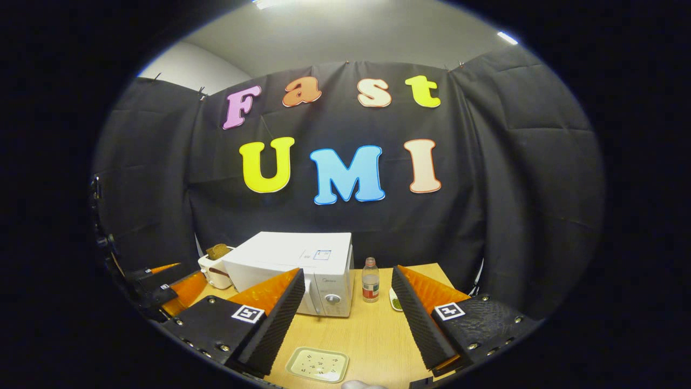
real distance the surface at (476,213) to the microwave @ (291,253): 882mm
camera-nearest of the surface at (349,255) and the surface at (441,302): the surface at (441,302)
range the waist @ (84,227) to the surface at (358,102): not in this picture
